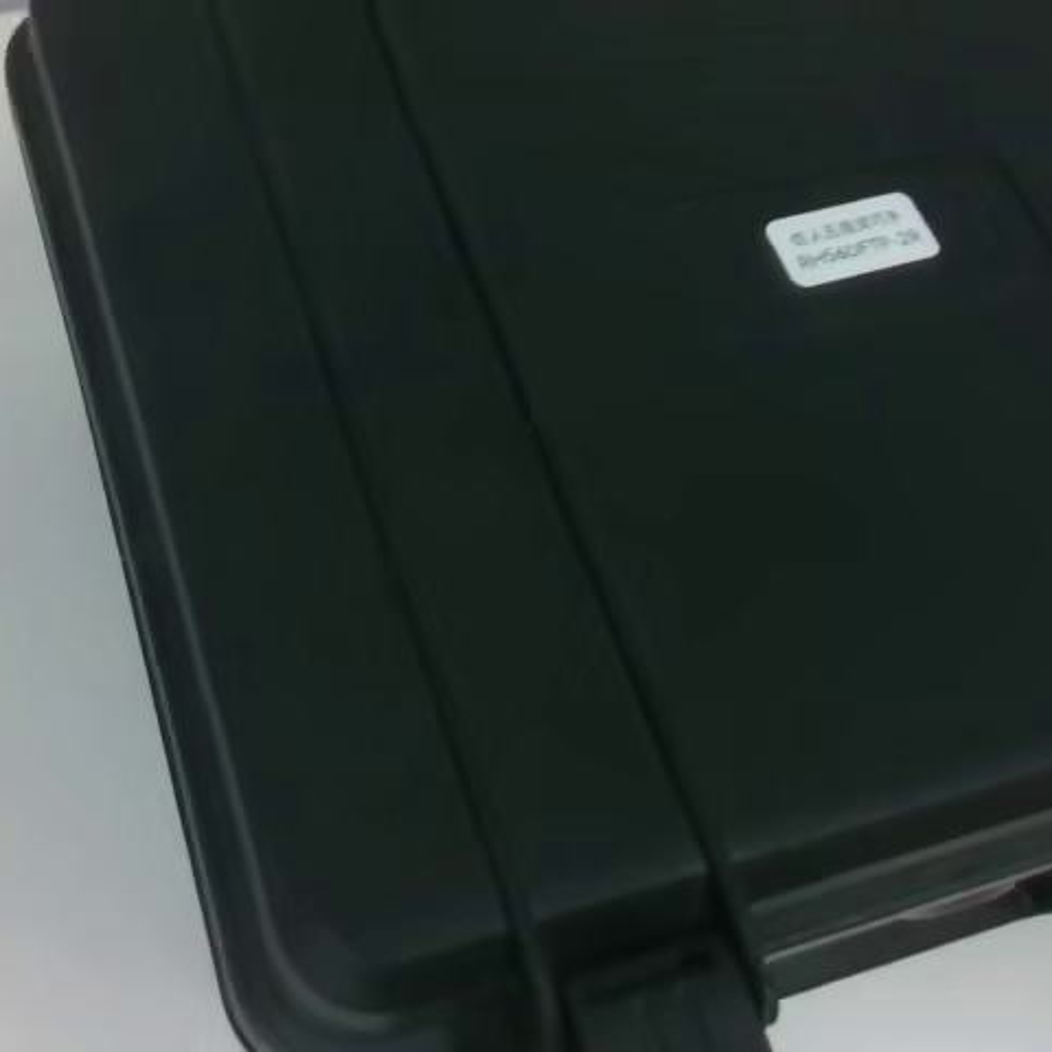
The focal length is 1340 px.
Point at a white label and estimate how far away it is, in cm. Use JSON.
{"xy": [866, 235], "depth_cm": 24.2}
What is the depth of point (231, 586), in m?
0.210
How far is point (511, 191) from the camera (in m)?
0.243
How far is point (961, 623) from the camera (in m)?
0.212
